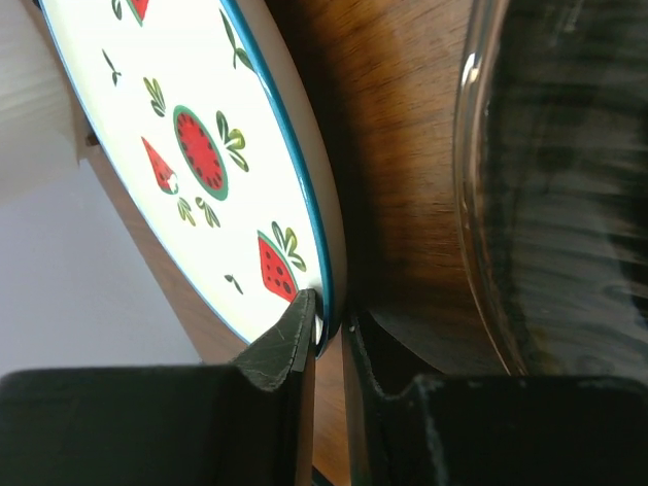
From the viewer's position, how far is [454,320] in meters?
0.109

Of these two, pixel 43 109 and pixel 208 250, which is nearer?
pixel 208 250

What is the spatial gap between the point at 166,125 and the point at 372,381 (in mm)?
155

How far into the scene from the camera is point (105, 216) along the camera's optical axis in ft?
1.817

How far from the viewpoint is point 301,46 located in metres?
0.102

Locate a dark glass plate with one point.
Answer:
[574,202]

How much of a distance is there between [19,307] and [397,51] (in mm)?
600

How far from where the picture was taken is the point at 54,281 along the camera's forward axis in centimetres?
53.1

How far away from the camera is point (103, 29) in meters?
0.173

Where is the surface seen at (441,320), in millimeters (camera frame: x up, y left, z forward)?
(-22, -33, 113)

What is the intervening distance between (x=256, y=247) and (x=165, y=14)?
8.9 cm

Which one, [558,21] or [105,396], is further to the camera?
[558,21]

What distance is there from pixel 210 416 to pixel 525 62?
6.7 centimetres

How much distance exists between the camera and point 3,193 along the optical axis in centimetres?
34.8

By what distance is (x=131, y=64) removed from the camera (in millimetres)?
173

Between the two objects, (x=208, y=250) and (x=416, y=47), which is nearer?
(x=416, y=47)

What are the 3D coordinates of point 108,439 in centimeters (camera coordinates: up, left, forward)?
(-1.5, 1.6, 3.1)

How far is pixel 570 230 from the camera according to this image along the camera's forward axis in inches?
2.75
